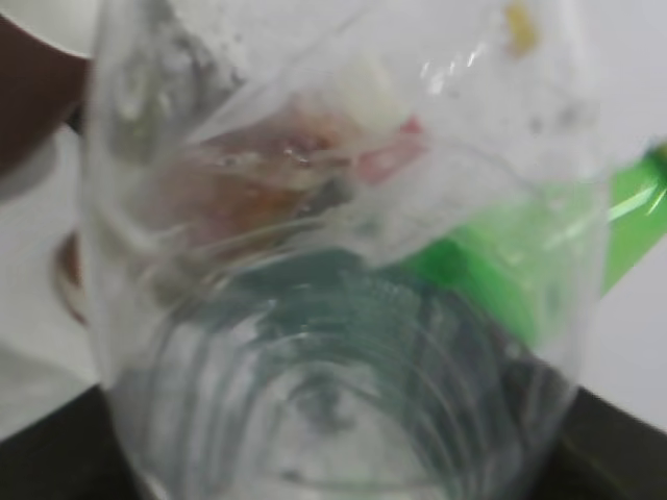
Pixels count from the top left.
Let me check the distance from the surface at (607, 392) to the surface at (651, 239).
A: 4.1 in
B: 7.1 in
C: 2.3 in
B: 7.1 in
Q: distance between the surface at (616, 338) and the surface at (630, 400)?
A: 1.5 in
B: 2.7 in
A: 1.5 in
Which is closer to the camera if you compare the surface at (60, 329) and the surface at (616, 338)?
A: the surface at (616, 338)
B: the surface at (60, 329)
B: the surface at (60, 329)
